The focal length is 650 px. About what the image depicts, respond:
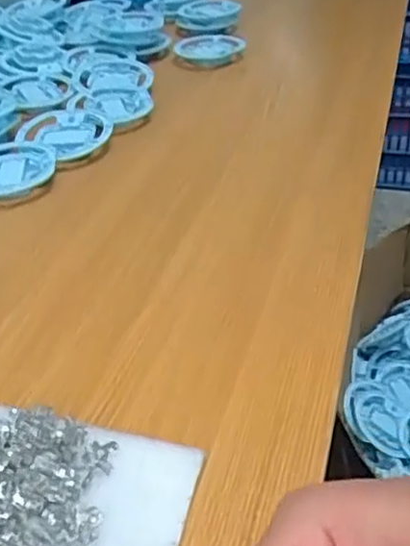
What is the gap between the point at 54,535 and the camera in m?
0.333

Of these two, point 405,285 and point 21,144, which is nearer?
point 21,144

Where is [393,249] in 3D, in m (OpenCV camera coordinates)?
(0.385, -0.049, 1.318)

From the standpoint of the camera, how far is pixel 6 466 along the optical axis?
0.358 m

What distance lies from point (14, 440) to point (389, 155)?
1871mm

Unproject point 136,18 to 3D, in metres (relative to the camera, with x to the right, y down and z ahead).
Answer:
(-0.109, -0.404, 1.012)

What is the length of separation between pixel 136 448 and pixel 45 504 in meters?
0.058

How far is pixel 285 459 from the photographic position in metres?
0.379

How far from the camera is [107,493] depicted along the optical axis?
356 millimetres

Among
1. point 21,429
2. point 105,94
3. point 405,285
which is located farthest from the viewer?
point 405,285

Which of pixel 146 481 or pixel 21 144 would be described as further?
pixel 21 144

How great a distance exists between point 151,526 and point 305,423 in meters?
0.112

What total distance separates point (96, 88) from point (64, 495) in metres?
0.616

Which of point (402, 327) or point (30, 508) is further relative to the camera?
point (402, 327)

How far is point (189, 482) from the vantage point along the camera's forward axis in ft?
1.186

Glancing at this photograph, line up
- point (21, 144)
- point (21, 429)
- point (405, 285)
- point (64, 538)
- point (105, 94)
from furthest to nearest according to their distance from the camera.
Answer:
point (405, 285) → point (105, 94) → point (21, 144) → point (21, 429) → point (64, 538)

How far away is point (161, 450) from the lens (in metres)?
0.377

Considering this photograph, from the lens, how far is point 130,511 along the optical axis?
0.347m

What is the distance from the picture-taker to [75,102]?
0.829 metres

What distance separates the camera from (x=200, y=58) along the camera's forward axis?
96.0 cm

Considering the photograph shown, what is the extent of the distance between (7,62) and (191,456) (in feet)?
2.454

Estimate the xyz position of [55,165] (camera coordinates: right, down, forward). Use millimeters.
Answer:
(-157, -113, 676)

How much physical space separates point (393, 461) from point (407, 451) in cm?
2.7
